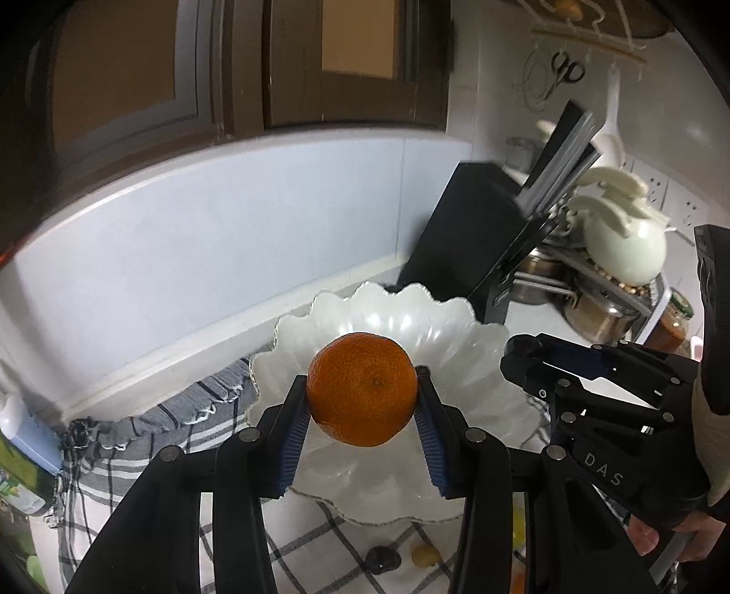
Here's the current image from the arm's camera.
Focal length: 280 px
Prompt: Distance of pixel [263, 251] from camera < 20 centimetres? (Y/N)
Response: N

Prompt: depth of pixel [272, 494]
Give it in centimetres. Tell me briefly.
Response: Measured from the camera, pixel [272, 494] is 6.2 centimetres away.

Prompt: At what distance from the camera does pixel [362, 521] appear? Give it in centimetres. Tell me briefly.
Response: The camera sees pixel [362, 521] at a depth of 14.9 centimetres.

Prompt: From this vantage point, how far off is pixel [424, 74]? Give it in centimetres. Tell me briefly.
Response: Pixel [424, 74] appears at a camera distance of 35.1 centimetres.

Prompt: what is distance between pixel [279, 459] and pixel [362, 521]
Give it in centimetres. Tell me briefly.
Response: The segment joining pixel [279, 459] and pixel [362, 521] has a length of 12.8 centimetres.

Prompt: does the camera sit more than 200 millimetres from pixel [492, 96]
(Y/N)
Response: Y

